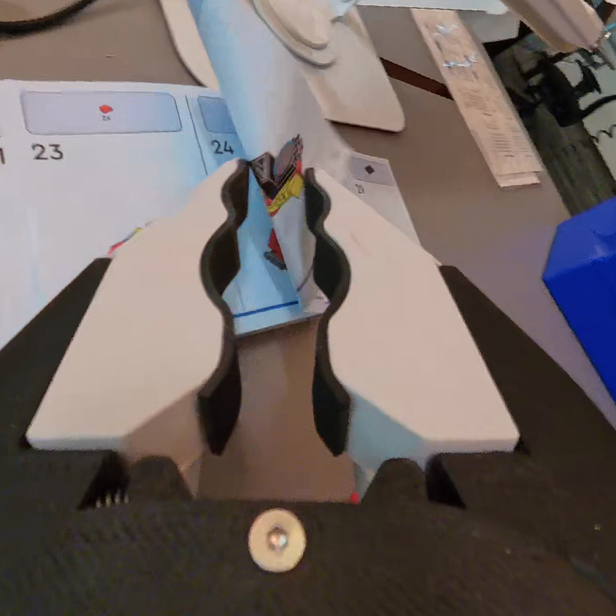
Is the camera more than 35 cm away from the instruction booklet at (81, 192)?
no

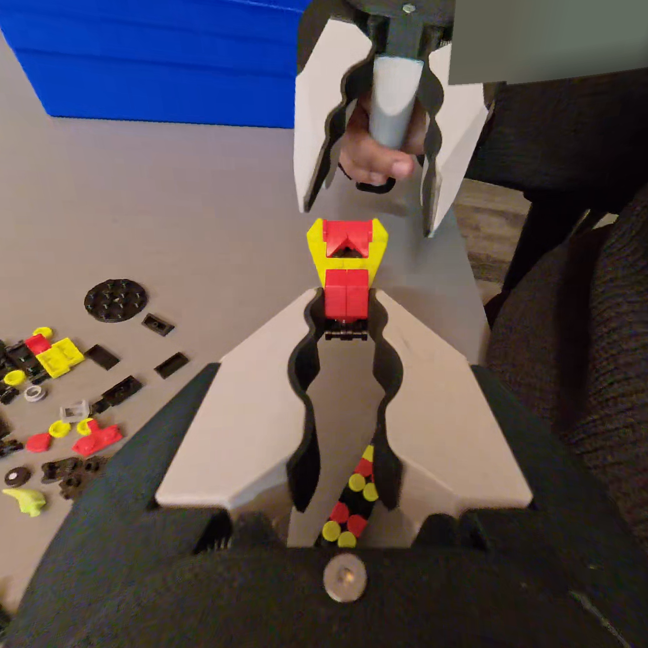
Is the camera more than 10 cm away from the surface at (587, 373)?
yes

